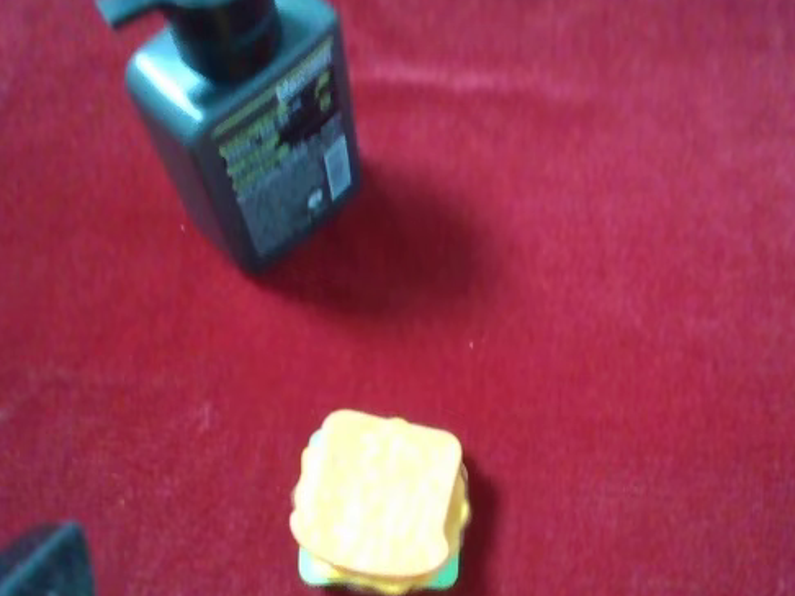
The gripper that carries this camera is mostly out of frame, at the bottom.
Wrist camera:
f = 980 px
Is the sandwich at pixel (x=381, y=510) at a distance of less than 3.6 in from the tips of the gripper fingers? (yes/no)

no

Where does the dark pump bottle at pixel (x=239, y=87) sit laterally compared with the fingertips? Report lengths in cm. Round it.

Should be 6 cm left.

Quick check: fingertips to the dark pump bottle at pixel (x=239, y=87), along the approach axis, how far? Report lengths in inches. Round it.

Something like 8 in.

